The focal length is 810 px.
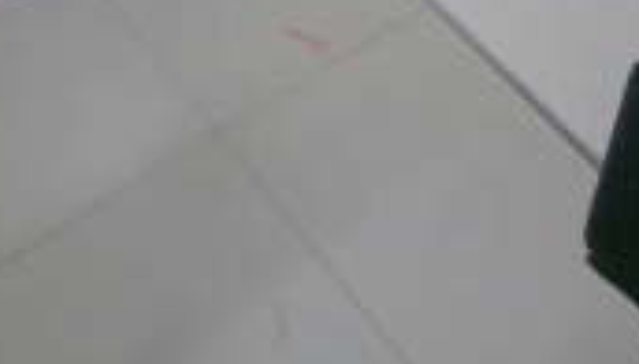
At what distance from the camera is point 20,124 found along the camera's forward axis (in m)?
0.191

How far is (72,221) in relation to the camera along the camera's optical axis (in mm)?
184

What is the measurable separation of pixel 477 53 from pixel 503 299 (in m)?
0.074

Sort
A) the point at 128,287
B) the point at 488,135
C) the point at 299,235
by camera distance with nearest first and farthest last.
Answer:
the point at 128,287 → the point at 299,235 → the point at 488,135

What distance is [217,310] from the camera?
0.187m

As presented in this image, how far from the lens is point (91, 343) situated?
174 mm

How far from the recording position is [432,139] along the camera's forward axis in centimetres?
22.8

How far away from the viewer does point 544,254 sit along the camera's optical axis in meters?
0.223

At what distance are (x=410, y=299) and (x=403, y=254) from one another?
0.011 metres

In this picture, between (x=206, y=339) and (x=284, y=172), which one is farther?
(x=284, y=172)

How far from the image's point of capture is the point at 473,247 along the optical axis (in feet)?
0.712

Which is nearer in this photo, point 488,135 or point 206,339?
point 206,339

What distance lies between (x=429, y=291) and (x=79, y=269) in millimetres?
85

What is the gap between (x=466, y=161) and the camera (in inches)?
8.97

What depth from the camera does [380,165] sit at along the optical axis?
0.219 meters

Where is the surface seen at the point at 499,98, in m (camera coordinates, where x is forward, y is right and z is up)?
(0.242, 0.048, 0.024)

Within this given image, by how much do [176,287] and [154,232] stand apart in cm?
1.5

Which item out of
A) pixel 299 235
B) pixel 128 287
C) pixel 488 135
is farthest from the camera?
pixel 488 135

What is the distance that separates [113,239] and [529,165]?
115mm

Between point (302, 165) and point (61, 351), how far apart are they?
78 millimetres

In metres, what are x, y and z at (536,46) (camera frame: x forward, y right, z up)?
(0.254, 0.061, 0.040)

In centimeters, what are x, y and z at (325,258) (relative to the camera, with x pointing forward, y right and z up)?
(20.2, 0.0, -1.8)
